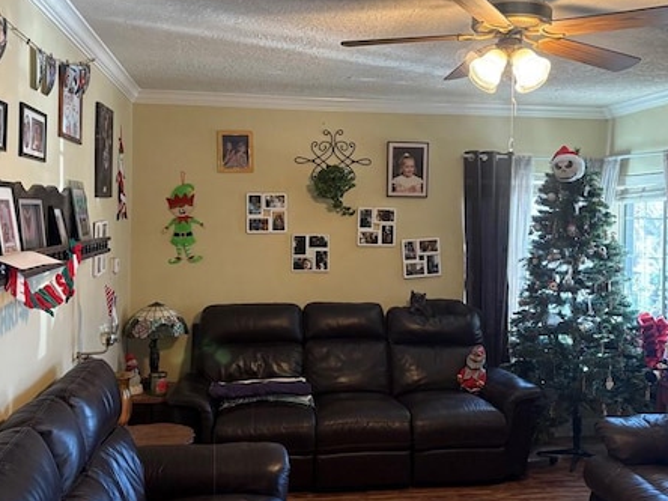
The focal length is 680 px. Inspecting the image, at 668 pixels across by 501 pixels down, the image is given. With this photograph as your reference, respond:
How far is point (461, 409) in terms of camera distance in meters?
4.51

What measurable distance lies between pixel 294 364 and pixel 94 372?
2.10 meters

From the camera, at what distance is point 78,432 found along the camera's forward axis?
2.55 m

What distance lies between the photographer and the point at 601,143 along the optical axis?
576 centimetres

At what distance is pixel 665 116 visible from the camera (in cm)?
493

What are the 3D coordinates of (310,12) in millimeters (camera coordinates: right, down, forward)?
(-106, -1081, 3046)

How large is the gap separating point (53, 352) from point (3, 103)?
3.98 feet

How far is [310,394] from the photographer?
470 cm

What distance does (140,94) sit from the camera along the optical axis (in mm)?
5196

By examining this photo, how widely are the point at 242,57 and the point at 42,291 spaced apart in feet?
6.59

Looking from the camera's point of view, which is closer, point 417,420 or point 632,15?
point 632,15

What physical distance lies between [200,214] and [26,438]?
333 centimetres

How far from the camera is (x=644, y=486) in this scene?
10.8ft

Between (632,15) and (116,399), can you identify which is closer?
(632,15)

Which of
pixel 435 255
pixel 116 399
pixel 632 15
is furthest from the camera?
pixel 435 255

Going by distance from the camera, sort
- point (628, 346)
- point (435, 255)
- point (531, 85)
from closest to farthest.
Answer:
point (531, 85)
point (628, 346)
point (435, 255)

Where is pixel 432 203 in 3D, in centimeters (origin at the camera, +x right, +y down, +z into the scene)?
(82, -39, 560)

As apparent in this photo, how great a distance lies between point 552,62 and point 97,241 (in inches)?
108

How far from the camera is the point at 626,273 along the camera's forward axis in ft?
17.9

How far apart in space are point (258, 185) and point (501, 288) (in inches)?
83.1

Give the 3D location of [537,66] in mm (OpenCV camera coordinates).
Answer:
(789, -710, 2577)

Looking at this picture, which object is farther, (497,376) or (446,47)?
(497,376)

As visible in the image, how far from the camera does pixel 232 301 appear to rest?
542 cm
